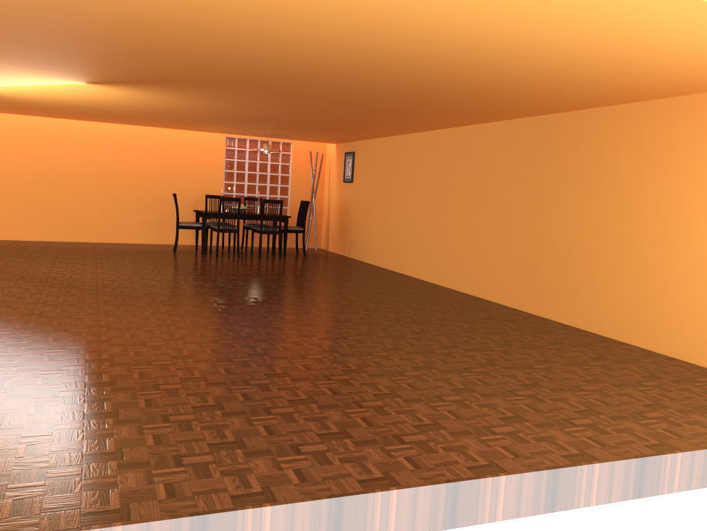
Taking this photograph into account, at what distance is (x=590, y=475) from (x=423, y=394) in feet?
3.01

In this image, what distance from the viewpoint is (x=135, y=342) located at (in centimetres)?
378

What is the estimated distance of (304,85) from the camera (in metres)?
4.75

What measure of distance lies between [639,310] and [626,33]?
2.31 m

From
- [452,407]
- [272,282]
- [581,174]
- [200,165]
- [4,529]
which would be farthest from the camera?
[200,165]

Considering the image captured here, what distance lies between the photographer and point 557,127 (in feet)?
17.5

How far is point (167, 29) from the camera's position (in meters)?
3.26

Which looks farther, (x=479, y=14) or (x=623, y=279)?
(x=623, y=279)

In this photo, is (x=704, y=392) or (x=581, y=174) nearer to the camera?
(x=704, y=392)

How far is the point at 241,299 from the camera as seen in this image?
17.9 ft

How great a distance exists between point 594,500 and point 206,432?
58.8 inches

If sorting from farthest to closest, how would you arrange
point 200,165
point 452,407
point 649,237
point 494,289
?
point 200,165
point 494,289
point 649,237
point 452,407

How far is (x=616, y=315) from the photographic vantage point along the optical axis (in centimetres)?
470

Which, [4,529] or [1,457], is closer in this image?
[4,529]

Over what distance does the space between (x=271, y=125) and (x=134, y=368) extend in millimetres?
5177

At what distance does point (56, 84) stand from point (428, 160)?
12.8ft

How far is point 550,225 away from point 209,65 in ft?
9.92

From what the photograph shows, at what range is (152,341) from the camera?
383 centimetres

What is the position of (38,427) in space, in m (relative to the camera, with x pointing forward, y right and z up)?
(2.42, -1.18, -0.61)

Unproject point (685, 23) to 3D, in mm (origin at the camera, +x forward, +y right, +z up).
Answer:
(2606, 1351, 984)

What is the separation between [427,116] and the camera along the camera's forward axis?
239 inches

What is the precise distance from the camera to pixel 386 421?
2.71 meters

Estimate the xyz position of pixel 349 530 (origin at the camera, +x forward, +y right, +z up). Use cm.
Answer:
(204, -1, -84)
